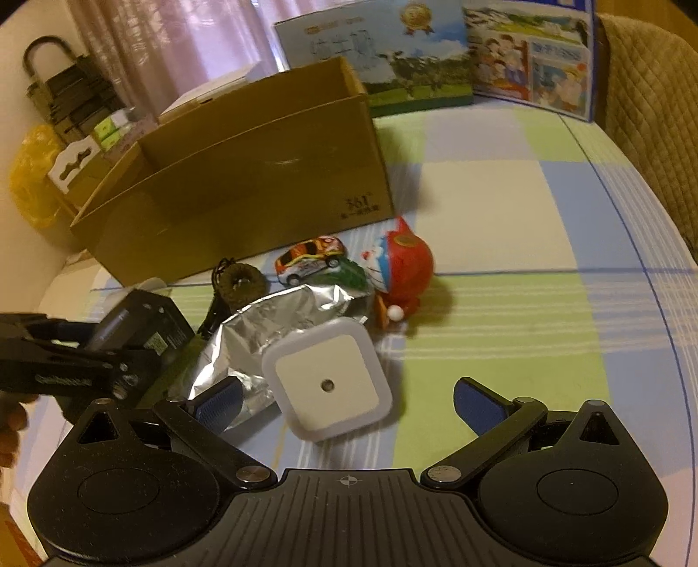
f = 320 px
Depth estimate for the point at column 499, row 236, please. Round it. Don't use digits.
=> Ten inches
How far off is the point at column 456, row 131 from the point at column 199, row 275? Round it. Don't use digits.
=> Fifteen inches
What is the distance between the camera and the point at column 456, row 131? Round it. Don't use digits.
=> Fifteen inches
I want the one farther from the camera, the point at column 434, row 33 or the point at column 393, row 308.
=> The point at column 434, row 33
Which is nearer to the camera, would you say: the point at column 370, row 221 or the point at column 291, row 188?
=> The point at column 291, row 188
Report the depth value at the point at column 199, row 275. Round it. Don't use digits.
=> Thirteen inches
